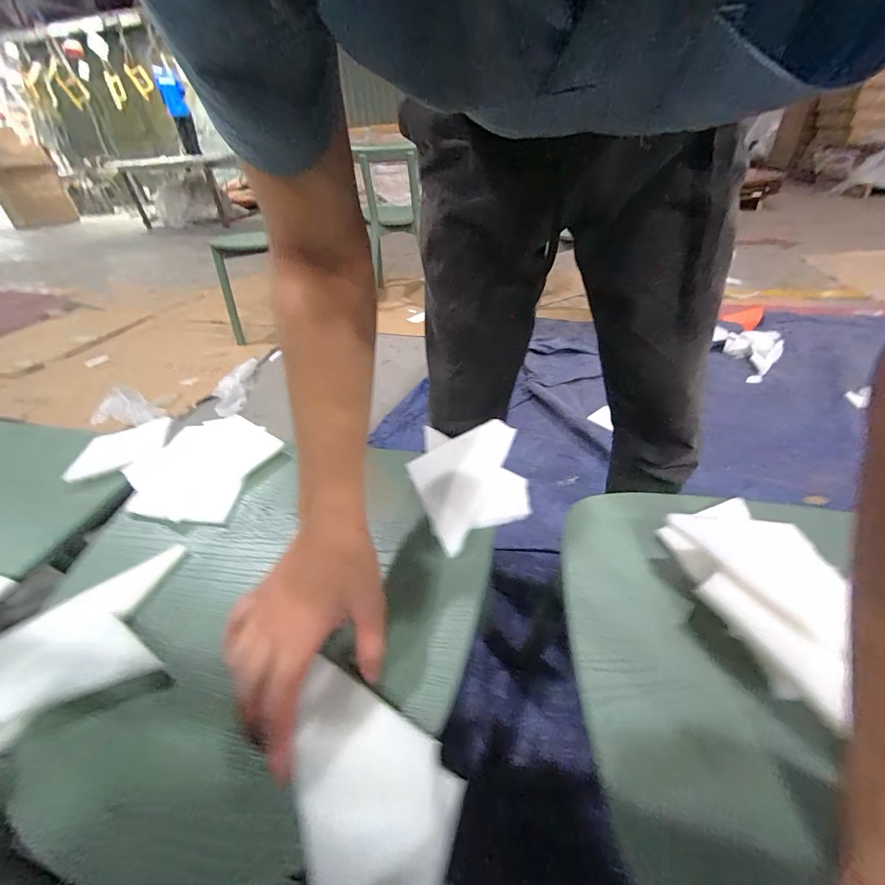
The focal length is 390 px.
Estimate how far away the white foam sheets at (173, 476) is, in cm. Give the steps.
Opposite edges: (66, 469), (272, 458)
Real span ≈ 27.6 cm
Span in pixels = √((272 - 66)² + (469 - 458)²) = 206 px
Depth = focal length × real span / span in pixels = 390 × 27.6 / 206 = 52.3 cm
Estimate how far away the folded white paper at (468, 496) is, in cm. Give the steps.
Opposite edges: (426, 426), (471, 531)
Real span ≈ 13.4 cm
Span in pixels = √((471 - 426)² + (531 - 426)²) = 114 px
Depth = focal length × real span / span in pixels = 390 × 13.4 / 114 = 45.8 cm
